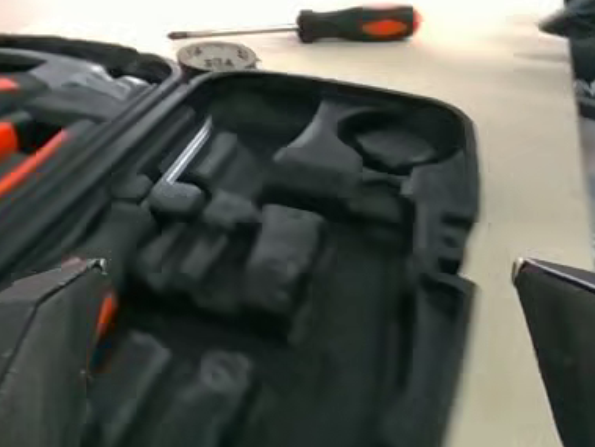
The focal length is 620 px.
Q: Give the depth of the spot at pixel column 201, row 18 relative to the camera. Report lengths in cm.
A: about 47.5 cm
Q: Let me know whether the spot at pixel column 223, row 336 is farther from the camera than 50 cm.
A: no
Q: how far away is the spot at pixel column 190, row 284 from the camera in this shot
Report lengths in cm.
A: about 20.2 cm
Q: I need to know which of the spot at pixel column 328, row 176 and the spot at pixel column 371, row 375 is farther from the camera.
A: the spot at pixel column 328, row 176
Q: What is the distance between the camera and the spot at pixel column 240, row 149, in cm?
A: about 27.5 cm
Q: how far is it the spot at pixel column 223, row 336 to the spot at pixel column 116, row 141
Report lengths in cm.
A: about 10.5 cm
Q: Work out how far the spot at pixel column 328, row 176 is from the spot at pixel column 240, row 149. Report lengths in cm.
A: about 4.4 cm
